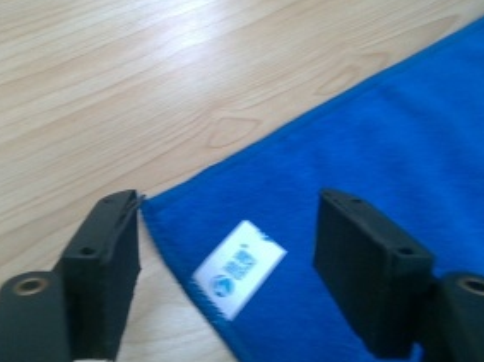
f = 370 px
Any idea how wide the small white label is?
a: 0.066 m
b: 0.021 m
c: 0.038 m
b
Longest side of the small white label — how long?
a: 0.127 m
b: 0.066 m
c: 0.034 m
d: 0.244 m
c
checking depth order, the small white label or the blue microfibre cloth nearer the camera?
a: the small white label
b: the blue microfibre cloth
a
